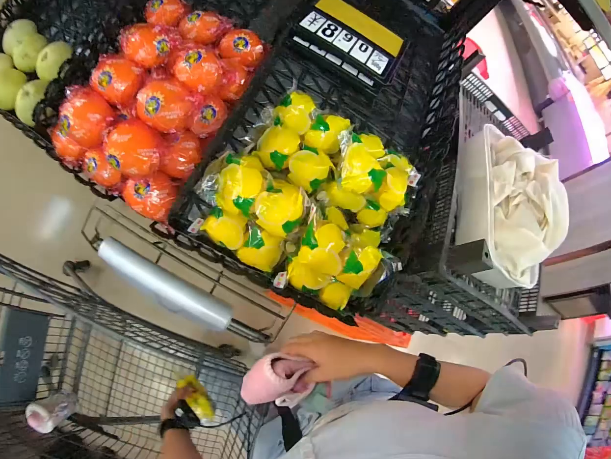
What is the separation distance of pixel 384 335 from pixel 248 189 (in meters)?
0.866

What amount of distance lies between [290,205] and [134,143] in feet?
0.759

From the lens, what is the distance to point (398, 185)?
463 mm

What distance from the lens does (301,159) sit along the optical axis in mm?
463

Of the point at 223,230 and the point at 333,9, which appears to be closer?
the point at 223,230

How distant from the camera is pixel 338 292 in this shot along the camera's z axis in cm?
47.7

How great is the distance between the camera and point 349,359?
36.3 cm

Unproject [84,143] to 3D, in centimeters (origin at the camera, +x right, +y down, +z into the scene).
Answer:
(-31.8, -12.1, 33.8)

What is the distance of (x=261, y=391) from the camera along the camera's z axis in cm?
34.5

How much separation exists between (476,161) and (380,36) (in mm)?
348

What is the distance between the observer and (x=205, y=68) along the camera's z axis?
366 millimetres

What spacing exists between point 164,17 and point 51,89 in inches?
9.49

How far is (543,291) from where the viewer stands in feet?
1.864

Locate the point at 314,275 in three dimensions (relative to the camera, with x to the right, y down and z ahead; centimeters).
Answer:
(1.4, 7.0, 45.8)

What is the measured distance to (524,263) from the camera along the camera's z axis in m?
0.444

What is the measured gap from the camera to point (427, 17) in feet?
1.948

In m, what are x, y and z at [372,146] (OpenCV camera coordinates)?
(0.117, -0.140, 0.500)

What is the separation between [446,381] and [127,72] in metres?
0.627

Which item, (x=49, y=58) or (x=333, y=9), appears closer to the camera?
(x=49, y=58)

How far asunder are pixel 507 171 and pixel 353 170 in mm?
317
